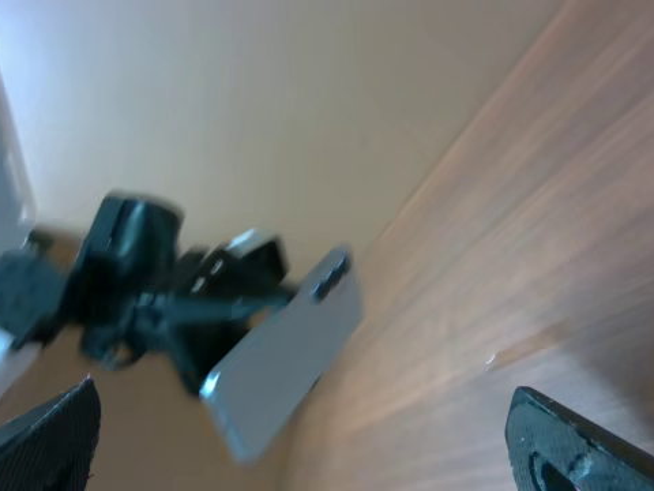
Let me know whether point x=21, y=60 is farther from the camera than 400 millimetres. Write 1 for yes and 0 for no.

1

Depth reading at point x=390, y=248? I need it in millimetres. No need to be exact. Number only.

773

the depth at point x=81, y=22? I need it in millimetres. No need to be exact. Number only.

639

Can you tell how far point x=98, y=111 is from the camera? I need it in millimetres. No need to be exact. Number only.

775

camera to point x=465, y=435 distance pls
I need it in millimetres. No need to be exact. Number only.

381

